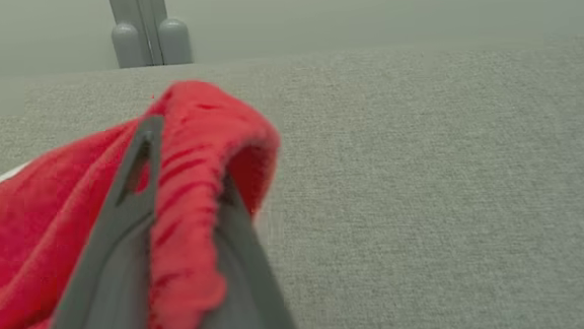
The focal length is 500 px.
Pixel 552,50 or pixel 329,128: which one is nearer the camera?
pixel 329,128
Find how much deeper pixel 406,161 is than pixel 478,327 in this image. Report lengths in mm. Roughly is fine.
62 mm
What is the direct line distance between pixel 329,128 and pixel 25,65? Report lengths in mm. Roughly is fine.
547 mm
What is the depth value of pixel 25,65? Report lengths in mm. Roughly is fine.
671 mm
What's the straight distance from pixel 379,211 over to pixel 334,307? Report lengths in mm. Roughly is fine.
61 mm
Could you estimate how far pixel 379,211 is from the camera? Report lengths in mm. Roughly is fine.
288 mm
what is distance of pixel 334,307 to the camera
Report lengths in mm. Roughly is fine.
251 mm
